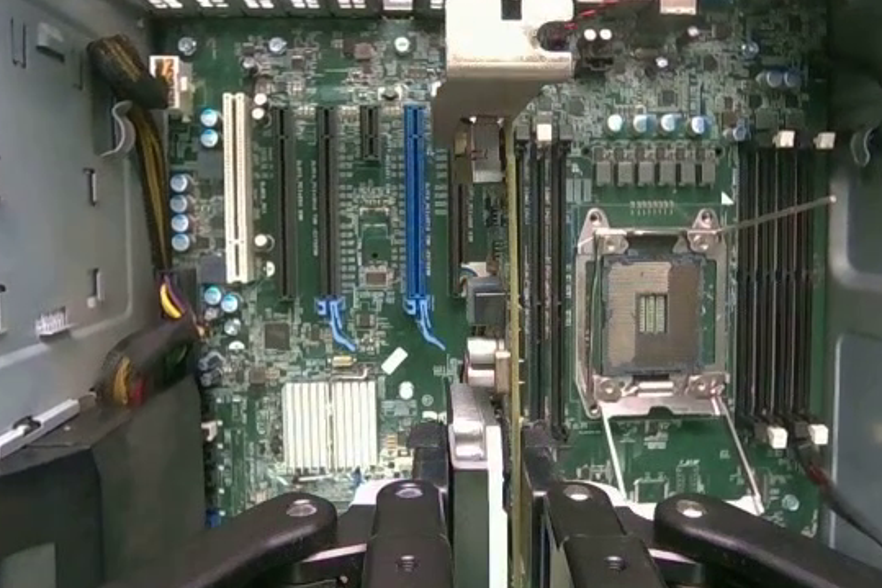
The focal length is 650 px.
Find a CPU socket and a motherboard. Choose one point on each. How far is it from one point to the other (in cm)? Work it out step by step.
CPU socket: pixel (648, 284), depth: about 31.5 cm
Motherboard: pixel (342, 243), depth: about 30.7 cm
Offset in the image plane: about 15.0 cm
Depth offset = 31.5 - 30.7 = 0.8 cm
Total distance = sqrt(offset in the image plane^2 + depth offset^2) = sqrt(15.0^2 + 0.8^2) = 15.0 cm
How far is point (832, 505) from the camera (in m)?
0.298
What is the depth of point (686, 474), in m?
0.324
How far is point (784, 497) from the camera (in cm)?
32.7
